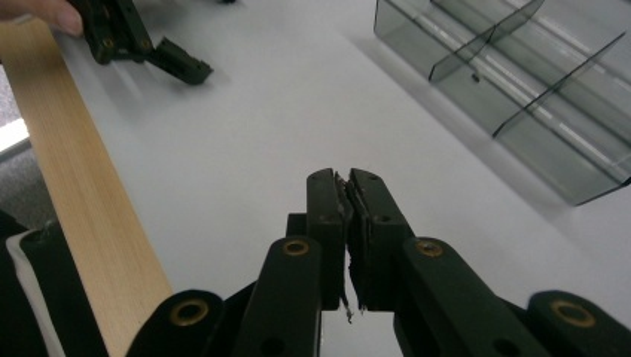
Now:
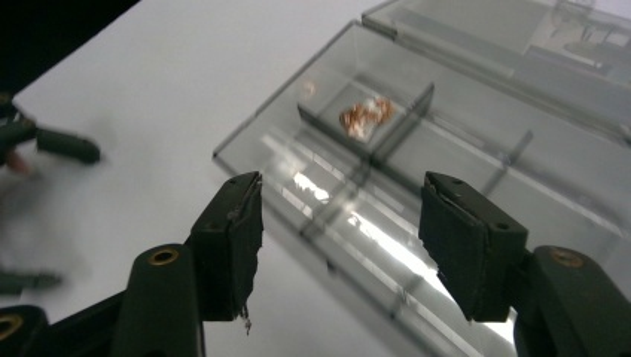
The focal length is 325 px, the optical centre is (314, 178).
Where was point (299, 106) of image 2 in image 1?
out of view
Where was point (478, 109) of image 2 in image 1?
[578, 16]
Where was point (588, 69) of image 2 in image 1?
out of view
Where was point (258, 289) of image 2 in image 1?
[386, 108]
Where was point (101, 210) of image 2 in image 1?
[242, 36]
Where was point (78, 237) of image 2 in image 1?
[220, 52]
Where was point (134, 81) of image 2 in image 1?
out of view
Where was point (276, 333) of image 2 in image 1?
[401, 138]
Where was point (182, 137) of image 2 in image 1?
out of view
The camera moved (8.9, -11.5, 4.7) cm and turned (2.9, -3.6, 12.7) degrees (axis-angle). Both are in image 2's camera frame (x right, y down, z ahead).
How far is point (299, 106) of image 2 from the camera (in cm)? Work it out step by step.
Same point in image 1: out of view, so can't triangulate
Depth ≈ 23.2 cm
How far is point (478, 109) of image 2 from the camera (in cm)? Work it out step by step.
Same point in image 1: (578, 16)
Lens distortion: small
Without the rotation = (578, 16) rotated by (-2.9, 3.6, -12.7) degrees = (563, -28)
Disparity in y = -28 - 109 = -137 px
Pixels from centre = -28 - 178 = -206 px
Depth = (focal length · move down - pixels from centre · move ahead) / disparity = (325 · (-11.5) - (-206) · 4.7) / (-137) = (-3737.5 - (-968.2)) / (-137) = -2769.3 / (-137) = 20.2 cm
